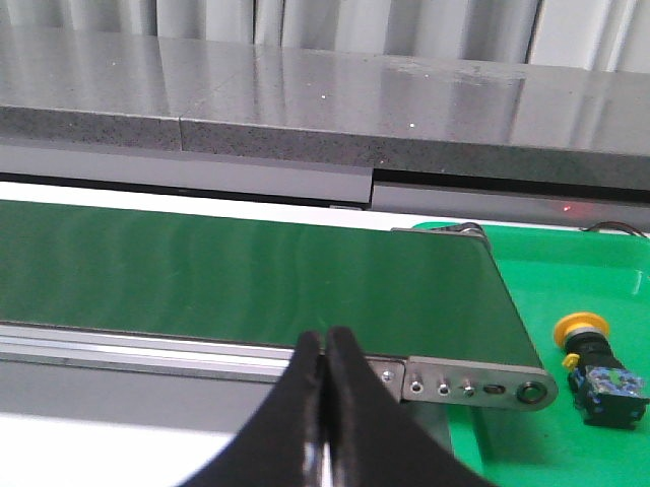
fingertip-to-green tray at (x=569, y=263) lateral offset: Right: 9.4 in
side shift to align with the green conveyor belt: Left: 2.0 in
the button left/right from fingers: Right: 7.0 in
